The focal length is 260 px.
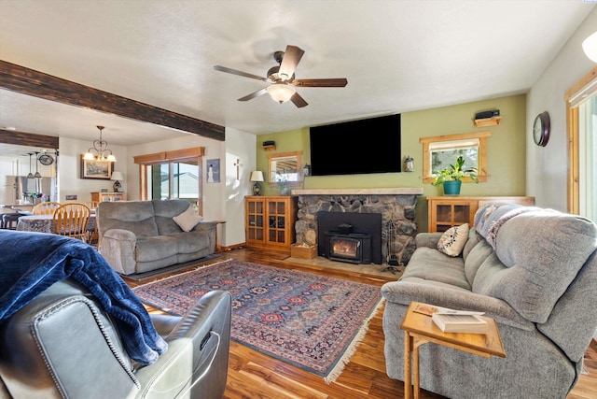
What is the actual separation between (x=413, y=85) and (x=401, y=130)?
116 centimetres

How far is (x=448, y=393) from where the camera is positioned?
1.38 metres

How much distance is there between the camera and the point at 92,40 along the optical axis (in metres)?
2.26

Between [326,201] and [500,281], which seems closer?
[500,281]

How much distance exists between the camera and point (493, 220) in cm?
221

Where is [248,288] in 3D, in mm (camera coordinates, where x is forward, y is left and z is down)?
(3084, 582, 1033)

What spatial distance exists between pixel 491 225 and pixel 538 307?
1.13 metres

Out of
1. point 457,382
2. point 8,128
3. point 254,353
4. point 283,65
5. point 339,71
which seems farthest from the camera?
point 8,128

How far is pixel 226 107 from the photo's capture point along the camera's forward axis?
4.03 metres

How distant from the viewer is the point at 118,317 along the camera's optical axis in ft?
2.27

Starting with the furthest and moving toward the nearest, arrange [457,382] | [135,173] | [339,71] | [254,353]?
1. [135,173]
2. [339,71]
3. [254,353]
4. [457,382]

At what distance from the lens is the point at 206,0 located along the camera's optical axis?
5.94 ft

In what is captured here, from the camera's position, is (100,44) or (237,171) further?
(237,171)

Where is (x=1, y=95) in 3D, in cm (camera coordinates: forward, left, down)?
(352, 396, -138)

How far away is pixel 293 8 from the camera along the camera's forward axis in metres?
1.89

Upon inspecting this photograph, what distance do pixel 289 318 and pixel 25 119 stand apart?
18.5 ft

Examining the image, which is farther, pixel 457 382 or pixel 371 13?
pixel 371 13

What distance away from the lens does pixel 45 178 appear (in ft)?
25.8

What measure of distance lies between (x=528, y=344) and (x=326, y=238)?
341 centimetres

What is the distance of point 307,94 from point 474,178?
2561 millimetres

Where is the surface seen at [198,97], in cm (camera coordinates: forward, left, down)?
(361, 137, -139)

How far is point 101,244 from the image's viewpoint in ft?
12.3

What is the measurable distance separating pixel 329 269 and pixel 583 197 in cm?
276
